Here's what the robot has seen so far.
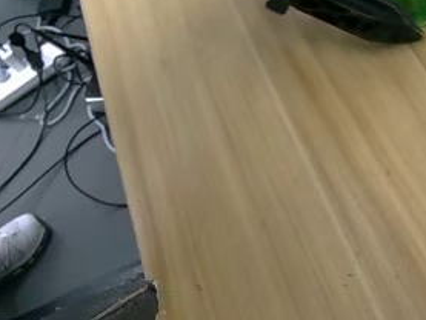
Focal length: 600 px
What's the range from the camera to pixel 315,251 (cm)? 32.2
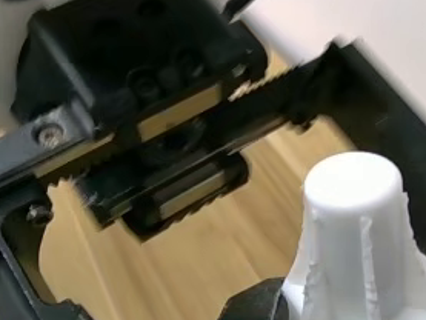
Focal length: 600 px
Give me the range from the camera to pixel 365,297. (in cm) 7.9
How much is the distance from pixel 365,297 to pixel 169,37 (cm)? 7.4
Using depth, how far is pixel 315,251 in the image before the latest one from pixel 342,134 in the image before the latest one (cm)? 8.0
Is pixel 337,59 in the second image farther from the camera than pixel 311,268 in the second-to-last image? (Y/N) N
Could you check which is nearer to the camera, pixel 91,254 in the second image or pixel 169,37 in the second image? pixel 169,37 in the second image
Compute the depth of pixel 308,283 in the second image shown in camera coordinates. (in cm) 8.4
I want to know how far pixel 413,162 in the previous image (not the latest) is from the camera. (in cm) 33.2
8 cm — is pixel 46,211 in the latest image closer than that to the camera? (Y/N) N
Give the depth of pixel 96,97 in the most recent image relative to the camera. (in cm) 12.5
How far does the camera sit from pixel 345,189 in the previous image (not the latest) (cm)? 33.8
